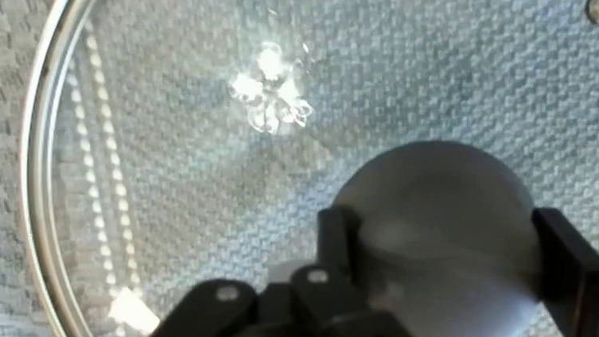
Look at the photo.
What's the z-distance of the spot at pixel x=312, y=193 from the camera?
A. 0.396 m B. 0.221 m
B
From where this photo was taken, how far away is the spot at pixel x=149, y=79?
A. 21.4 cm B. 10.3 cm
A
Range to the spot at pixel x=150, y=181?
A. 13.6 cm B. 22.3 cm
B
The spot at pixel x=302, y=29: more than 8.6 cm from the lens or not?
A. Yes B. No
A
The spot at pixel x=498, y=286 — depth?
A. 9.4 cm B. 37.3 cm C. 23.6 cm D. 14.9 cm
D
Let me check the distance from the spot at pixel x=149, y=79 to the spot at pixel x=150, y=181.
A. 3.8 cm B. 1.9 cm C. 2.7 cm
A
